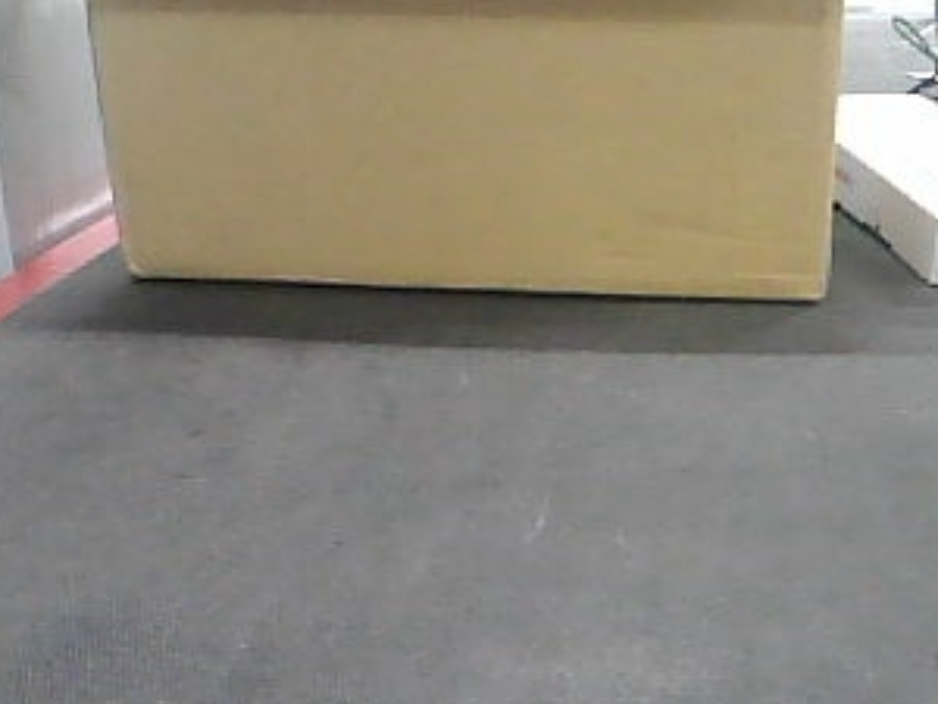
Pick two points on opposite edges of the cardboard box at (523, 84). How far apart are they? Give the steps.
Actual size ≈ 45.2 cm
Edges: (101, 84), (836, 84)
Size in the image = 836 - 101 = 735 px
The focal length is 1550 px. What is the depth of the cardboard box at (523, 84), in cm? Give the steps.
Distance = focal length · actual size / size in the image = 1550 · 45.2 / 735 = 95.3 cm
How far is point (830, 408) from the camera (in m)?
0.799
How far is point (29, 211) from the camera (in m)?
1.126
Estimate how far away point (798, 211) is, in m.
0.968
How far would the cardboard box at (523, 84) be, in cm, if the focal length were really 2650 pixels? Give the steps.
Distance = focal length · actual size / size in the image = 2650 · 45.2 / 735 = 163.0 cm
